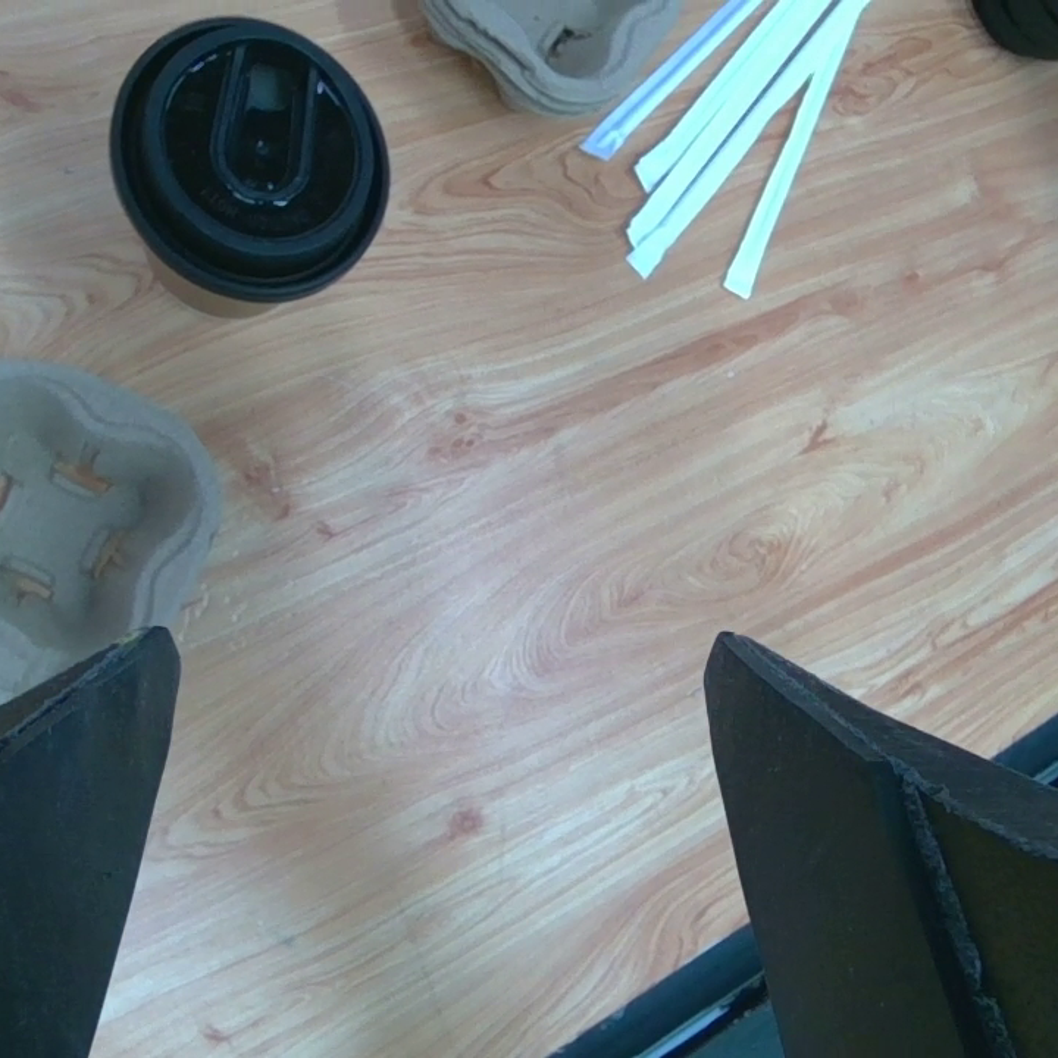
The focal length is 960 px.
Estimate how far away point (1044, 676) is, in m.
0.538
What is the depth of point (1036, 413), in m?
0.543
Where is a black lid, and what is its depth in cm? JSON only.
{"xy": [246, 130], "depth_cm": 29.5}
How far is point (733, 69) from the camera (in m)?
0.477
